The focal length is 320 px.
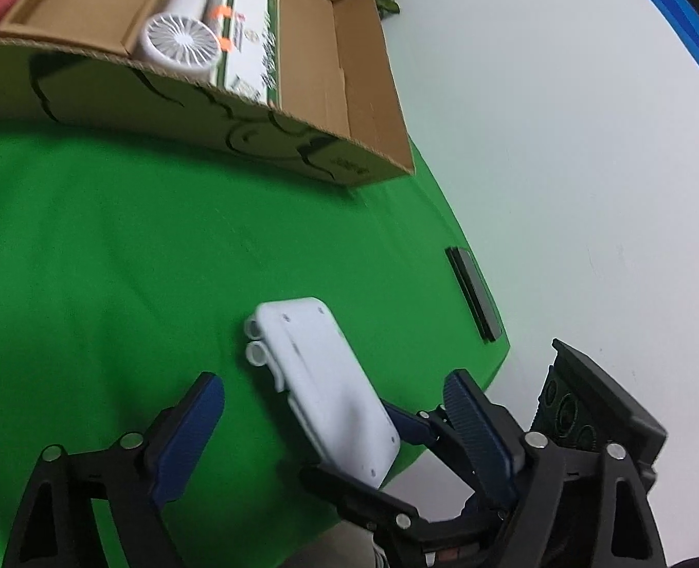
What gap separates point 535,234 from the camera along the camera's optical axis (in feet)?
2.217

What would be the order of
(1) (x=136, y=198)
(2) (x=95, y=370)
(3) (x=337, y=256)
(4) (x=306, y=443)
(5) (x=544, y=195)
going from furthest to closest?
1. (5) (x=544, y=195)
2. (3) (x=337, y=256)
3. (4) (x=306, y=443)
4. (1) (x=136, y=198)
5. (2) (x=95, y=370)

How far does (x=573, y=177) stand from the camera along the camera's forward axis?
60.8cm

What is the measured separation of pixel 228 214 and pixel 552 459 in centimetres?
21.7

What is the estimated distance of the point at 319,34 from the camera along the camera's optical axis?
35.3cm

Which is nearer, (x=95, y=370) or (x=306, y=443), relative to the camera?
(x=95, y=370)

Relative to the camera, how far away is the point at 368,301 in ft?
0.960

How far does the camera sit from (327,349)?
0.602ft

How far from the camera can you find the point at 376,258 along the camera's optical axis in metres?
0.338

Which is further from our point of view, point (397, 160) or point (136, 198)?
point (397, 160)

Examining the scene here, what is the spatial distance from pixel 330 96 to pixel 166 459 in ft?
1.291

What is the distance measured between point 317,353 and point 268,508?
95 mm

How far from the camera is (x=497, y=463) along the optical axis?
68 mm

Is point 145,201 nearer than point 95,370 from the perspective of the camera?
No

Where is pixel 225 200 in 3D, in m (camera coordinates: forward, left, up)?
(0.205, 0.086, 0.058)

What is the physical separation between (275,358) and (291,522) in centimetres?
10.1

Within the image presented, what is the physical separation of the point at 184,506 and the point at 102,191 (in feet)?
0.554

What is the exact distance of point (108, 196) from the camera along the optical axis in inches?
5.25

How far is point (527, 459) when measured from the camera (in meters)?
0.064

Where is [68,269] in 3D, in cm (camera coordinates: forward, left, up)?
(10.6, 13.2, 0.7)

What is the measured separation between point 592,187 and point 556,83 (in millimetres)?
315

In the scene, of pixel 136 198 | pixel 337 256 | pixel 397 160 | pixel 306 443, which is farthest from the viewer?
pixel 397 160

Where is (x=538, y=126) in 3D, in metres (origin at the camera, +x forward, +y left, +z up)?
(0.655, -0.502, 0.411)
